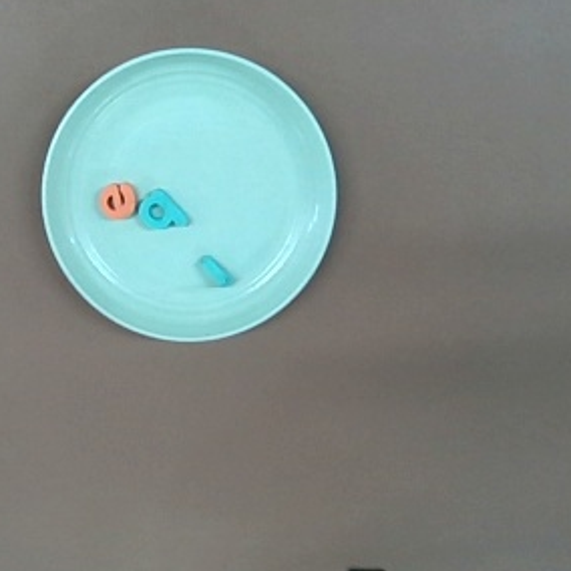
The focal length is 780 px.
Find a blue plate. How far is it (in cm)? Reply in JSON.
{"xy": [196, 123], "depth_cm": 53.2}
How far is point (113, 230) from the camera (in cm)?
55.2
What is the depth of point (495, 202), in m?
0.547
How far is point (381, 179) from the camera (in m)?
0.544
